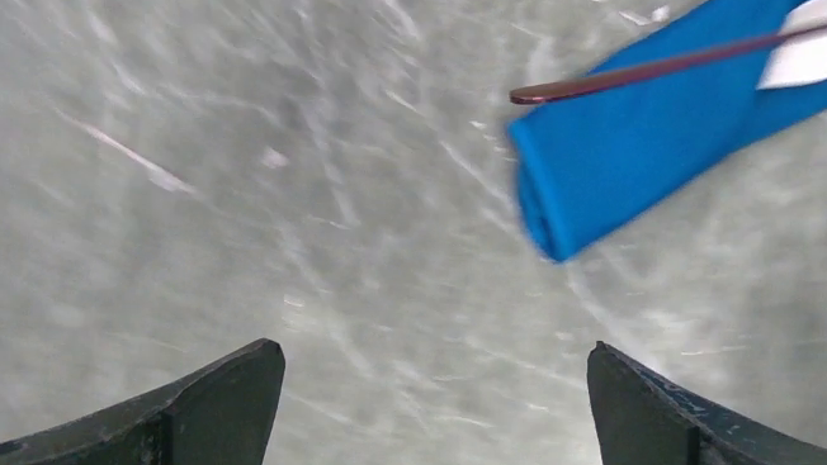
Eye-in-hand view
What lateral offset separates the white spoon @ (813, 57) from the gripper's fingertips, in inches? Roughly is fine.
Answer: right by 8
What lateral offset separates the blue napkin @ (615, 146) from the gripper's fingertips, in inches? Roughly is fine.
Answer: right by 4
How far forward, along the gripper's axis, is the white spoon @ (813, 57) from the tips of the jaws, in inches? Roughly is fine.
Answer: 8
